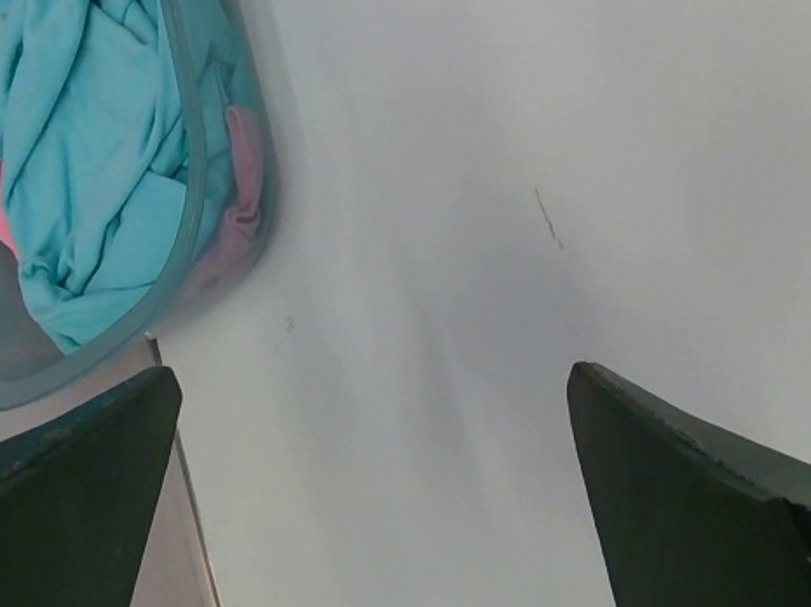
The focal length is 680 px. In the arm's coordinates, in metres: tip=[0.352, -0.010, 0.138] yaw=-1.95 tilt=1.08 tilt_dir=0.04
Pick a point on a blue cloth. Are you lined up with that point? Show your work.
Blue cloth: pixel (79, 112)
Going straight down, the gripper lands at: (577, 362)
Error right in the picture: about -0.246 m
Error up in the picture: about 0.129 m
Picture right, in the arm's axes = (cos(yaw), sin(yaw)) = (cos(-1.95), sin(-1.95)) = (-0.370, -0.929)
Picture up, in the arm's axes = (-sin(yaw), cos(yaw)) = (0.929, -0.370)
Move = error right * picture right + error up * picture up = -0.246 * (-0.370, -0.929) + 0.129 * (0.929, -0.370) = (0.211, 0.181) m
Goal = tip + move = (0.352, -0.010) + (0.211, 0.181) = (0.563, 0.171) m
Distance to move = sqrt(0.211^2 + 0.181^2) = 0.278 m
Lined up (within 0.02 m)? 0.278 >= 0.02, so no
